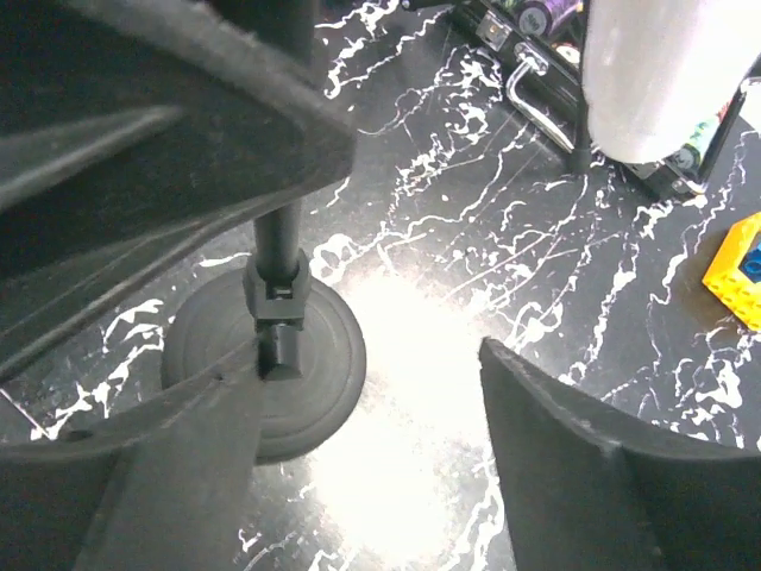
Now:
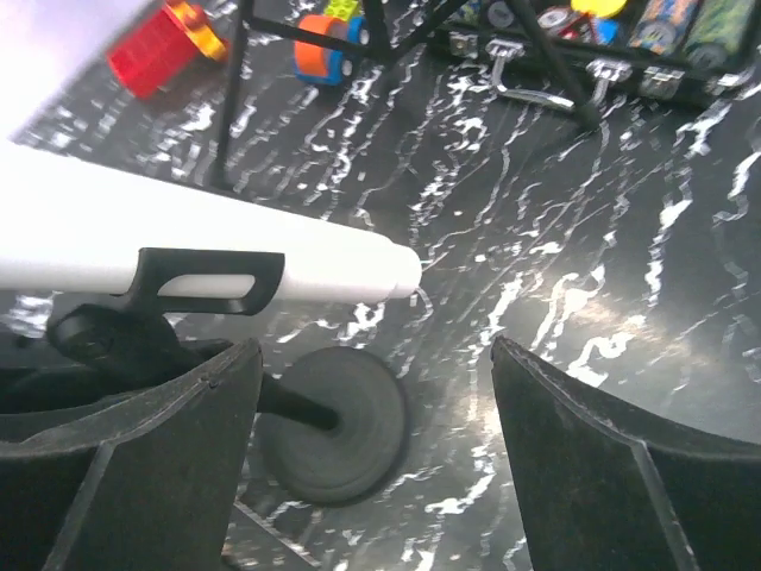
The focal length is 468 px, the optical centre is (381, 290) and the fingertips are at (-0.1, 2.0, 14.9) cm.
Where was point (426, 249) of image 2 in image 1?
[405, 222]
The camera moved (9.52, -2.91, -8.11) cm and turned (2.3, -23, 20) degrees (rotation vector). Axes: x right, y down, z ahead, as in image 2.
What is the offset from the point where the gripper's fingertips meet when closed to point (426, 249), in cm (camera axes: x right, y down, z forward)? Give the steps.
In image 1: (405, 222)
Lens distortion: small
Without the rotation = (405, 222) rotated by (-2.3, 23, -20) degrees = (578, 196)
Parallax in x = 578 - 426 = 152 px
Pixels from centre = 578 - 381 = 197 px
Depth = (focal length × move right - pixels from centre × move ahead) / parallax = (468 × 9.52 - 197 × (-8.11)) / 152 = (4455.36 - (-1597.67)) / 152 = 6053.03 / 152 = 39.8 cm
Right of the camera = (x - centre x) × depth / focal length = (426 - 381) × 39.8 / 468 = 3.8 cm
Down from the camera = (y - centre y) × depth / focal length = (249 - 290) × 39.8 / 468 = -3.5 cm
From the fingertips = (right, down, depth) - fingertips = (3.8, -3.5, 39.8) - (-0.1, 2.0, 14.9) = (3.9, -5.5, 24.9) cm
If I closed now, would that point be between the fingertips? no
